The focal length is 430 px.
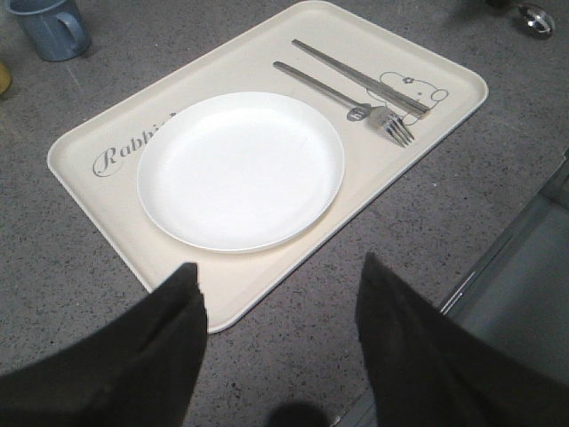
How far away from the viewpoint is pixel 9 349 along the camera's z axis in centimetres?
31.8

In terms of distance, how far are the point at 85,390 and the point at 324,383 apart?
251 mm

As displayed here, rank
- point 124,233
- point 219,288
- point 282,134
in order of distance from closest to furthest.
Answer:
point 219,288 < point 124,233 < point 282,134

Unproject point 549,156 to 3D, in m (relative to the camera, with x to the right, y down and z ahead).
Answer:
(0.234, -0.033, 0.388)

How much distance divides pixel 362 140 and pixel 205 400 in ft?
0.85

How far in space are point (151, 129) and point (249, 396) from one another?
27.8 centimetres

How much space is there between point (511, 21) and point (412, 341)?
1.765 ft

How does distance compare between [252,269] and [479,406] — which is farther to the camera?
[252,269]

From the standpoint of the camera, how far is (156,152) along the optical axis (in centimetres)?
40.7

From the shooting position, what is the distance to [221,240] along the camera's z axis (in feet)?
1.17

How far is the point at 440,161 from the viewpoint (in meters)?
0.39

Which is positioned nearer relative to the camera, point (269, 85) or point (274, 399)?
point (274, 399)

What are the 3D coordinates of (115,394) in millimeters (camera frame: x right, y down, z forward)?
(-25, 30, 65)

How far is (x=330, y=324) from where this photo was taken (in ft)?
1.02

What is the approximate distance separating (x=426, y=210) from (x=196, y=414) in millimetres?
231

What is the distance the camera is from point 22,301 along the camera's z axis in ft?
1.12

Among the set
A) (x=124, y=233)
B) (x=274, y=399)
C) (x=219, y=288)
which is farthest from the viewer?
(x=124, y=233)

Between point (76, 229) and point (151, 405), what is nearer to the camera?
point (151, 405)

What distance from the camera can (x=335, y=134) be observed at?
0.40 metres

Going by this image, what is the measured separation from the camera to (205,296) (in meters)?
0.33

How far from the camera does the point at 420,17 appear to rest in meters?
0.53

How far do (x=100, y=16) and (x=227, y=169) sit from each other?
348mm

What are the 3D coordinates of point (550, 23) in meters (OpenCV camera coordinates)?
(0.302, -0.193, 0.499)
